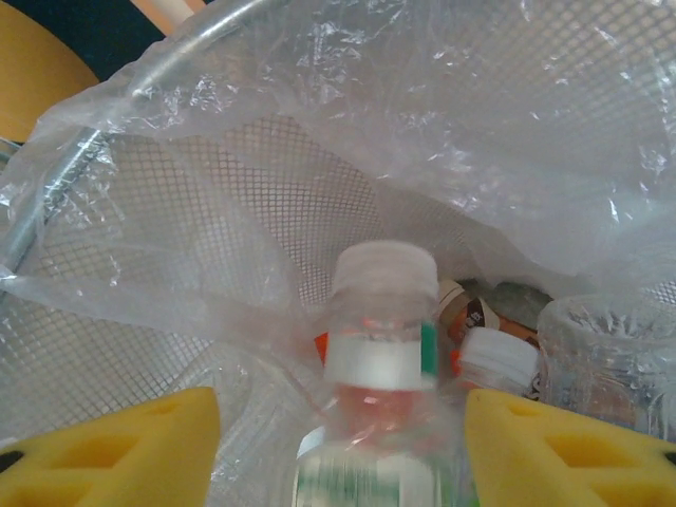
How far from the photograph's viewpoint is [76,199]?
127 mm

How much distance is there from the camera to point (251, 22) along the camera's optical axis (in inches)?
4.32

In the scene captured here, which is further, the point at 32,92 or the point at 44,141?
the point at 32,92

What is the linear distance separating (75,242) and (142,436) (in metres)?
0.085

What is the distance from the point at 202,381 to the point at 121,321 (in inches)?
1.52

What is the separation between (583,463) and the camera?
0.072 metres

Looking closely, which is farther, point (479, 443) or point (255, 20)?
point (255, 20)

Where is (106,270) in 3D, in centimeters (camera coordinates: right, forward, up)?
(-7.5, 13.5, -0.5)

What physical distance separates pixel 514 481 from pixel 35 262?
0.140 metres

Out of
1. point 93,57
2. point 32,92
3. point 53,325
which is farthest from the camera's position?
point 32,92

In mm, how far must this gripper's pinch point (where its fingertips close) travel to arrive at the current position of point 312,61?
90

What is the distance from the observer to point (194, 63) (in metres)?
0.116

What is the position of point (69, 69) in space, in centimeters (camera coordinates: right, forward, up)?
(-20.4, 31.6, 14.3)

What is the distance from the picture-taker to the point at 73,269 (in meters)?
0.131

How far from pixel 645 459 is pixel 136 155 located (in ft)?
0.453

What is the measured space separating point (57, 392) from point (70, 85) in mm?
298

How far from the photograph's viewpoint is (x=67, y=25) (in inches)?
11.17

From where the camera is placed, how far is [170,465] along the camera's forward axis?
0.069m

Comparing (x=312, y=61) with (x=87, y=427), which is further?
(x=312, y=61)

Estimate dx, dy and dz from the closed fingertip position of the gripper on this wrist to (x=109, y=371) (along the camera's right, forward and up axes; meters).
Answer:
(-0.078, 0.046, -0.005)

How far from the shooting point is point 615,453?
0.219 feet

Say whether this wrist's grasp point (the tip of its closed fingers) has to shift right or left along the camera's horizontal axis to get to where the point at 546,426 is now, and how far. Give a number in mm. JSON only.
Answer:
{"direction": "right", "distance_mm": 35}

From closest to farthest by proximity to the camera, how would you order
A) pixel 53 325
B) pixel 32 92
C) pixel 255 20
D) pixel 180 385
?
pixel 255 20 → pixel 53 325 → pixel 180 385 → pixel 32 92

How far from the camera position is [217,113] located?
12.3 cm

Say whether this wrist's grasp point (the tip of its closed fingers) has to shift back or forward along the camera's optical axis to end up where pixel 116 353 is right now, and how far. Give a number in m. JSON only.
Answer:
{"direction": "forward", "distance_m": 0.047}

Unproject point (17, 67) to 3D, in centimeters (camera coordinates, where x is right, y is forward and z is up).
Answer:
(-24.1, 31.3, 14.3)

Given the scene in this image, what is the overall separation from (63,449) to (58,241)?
0.083 meters
